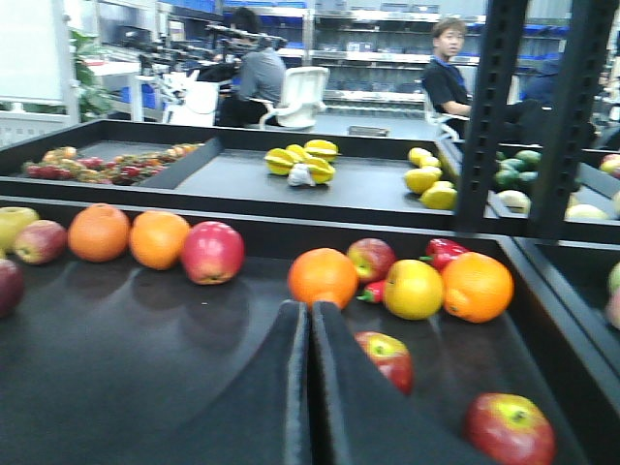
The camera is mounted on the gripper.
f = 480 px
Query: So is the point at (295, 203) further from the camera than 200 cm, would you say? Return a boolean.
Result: false
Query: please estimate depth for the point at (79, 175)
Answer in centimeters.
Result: Maybe 119.8 cm.
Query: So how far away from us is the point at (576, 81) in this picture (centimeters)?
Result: 72.2 cm from the camera.
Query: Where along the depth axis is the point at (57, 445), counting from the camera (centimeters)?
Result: That's 44.3 cm.
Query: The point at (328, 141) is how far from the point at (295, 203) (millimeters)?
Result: Best guess: 693 mm.
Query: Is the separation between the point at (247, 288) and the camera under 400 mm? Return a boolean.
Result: false
